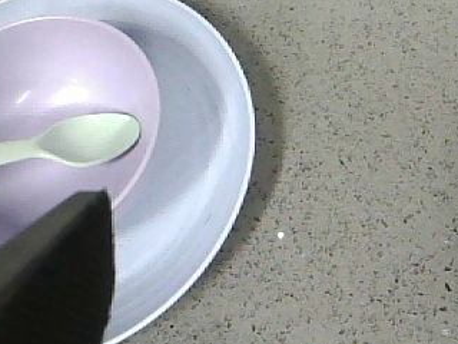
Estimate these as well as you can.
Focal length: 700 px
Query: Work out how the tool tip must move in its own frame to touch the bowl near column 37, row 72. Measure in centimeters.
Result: The fingertips will meet the bowl near column 37, row 72 after a gripper-frame move of 17.2cm left, 8.5cm down and 29.8cm forward.
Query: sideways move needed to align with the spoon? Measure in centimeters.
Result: The off-center distance of the spoon from the gripper centerline is 13.4cm left.
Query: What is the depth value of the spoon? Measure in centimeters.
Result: The spoon lies at roughly 40.4cm from the camera.
